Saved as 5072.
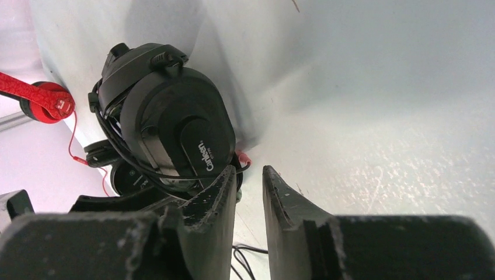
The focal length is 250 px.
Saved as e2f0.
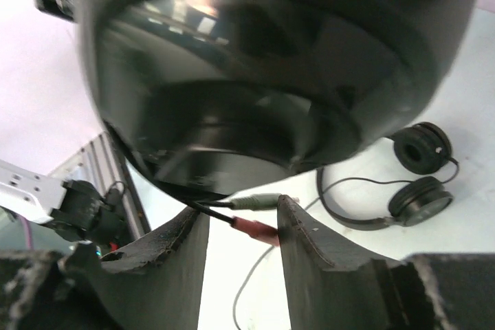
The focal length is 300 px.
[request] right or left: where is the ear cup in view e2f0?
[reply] right
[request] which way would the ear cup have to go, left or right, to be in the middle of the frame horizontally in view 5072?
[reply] right
